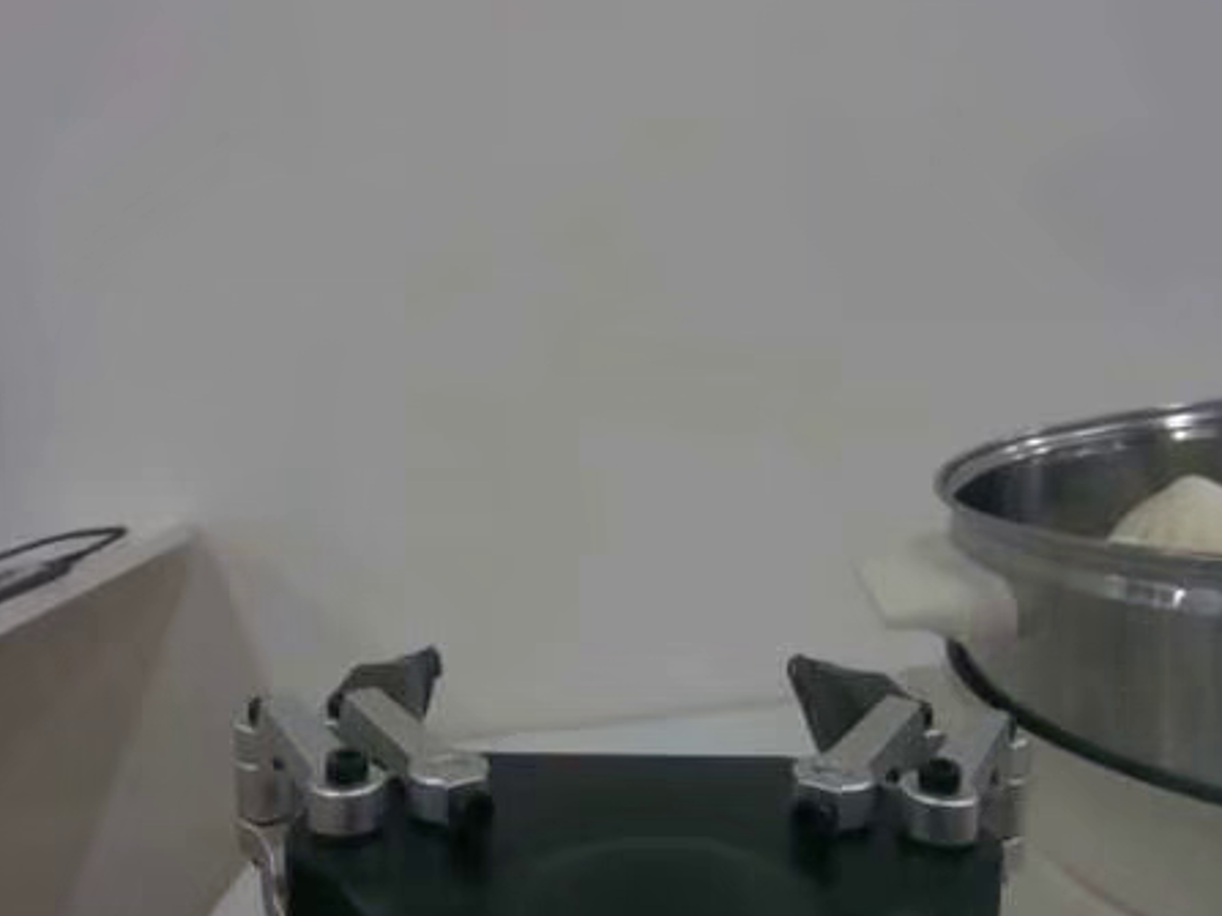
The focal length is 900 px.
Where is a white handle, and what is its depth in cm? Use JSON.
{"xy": [936, 594], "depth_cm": 31.8}
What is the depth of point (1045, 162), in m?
0.618
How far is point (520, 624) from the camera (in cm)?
70.0
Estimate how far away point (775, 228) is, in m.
0.642
